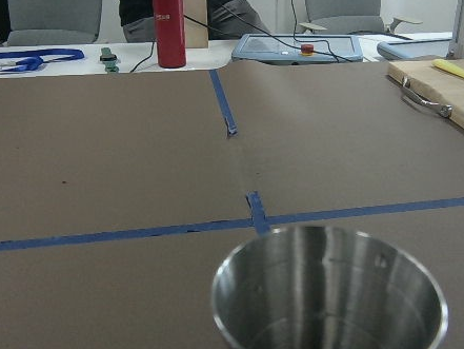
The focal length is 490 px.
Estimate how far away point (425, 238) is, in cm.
32.1
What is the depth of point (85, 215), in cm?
34.7
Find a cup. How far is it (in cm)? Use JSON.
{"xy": [322, 308], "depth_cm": 13.0}
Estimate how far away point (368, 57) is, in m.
1.200
